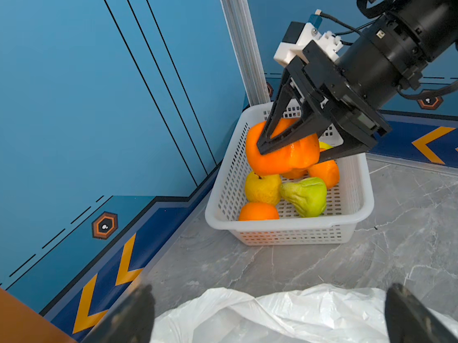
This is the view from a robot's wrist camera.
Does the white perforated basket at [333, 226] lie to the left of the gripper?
No.
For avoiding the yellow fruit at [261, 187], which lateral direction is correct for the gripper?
Right.
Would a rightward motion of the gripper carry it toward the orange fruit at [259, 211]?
No.
